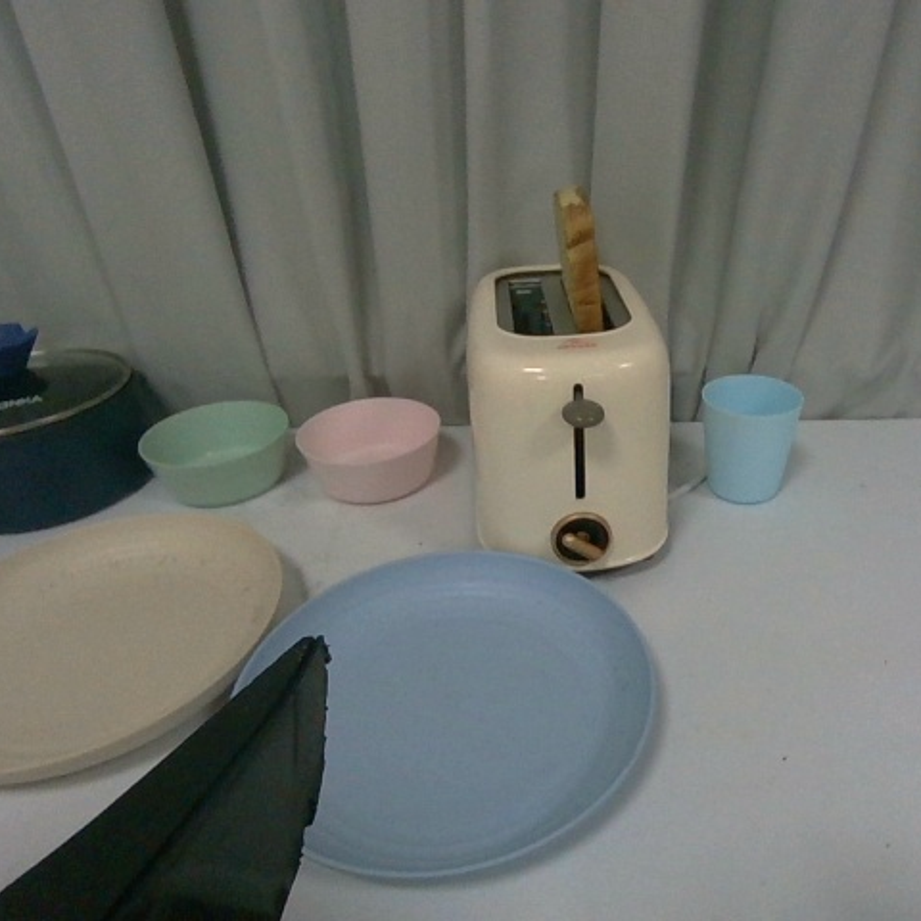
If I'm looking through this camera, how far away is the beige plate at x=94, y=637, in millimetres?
478 millimetres
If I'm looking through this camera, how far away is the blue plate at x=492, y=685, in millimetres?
435 millimetres
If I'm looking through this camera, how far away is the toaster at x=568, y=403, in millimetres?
444 millimetres
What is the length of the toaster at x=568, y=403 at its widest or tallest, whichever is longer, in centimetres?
18.4 centimetres
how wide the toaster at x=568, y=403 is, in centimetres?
12.5 centimetres
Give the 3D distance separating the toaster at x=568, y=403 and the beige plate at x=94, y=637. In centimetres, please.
33.2 centimetres
